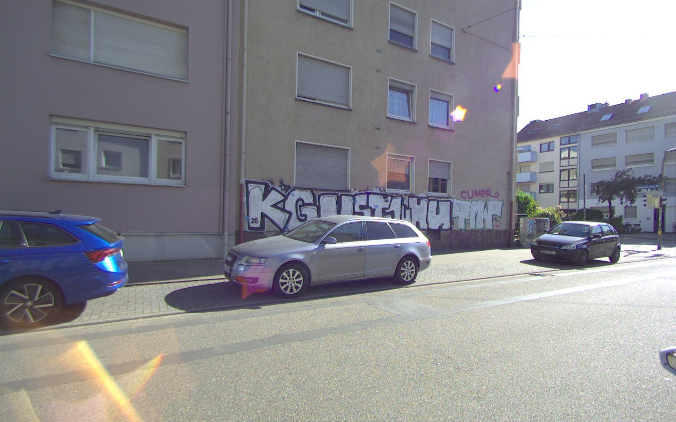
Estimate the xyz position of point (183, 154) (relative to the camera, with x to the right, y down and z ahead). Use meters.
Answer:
(-4.29, -1.55, 9.47)

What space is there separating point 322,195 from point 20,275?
8.10 metres

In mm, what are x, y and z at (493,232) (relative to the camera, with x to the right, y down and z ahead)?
(7200, 868, 16332)

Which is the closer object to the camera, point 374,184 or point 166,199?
point 166,199

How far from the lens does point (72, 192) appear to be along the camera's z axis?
27.1ft

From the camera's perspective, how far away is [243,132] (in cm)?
1024

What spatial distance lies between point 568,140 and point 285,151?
47282 millimetres

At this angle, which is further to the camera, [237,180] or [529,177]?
[529,177]

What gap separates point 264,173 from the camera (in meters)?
10.7

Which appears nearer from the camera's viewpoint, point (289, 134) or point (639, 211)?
point (289, 134)

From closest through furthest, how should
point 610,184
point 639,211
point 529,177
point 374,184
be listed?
point 374,184 < point 610,184 < point 639,211 < point 529,177

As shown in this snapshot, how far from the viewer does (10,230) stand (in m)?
4.47

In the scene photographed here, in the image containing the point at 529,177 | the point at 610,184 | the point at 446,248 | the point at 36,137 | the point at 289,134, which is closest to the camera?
the point at 36,137

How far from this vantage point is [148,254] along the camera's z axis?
9.09 metres

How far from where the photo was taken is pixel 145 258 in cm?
910

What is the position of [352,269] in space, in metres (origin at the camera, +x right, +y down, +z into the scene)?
(0.25, 1.11, 7.09)

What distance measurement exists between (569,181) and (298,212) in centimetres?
4627

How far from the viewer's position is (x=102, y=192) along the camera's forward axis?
8.54 meters

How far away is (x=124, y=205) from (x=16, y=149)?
2358 millimetres

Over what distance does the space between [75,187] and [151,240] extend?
2048 mm

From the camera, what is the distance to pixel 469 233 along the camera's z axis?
15483 mm

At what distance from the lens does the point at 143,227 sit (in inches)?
353

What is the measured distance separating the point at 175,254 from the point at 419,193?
9017mm
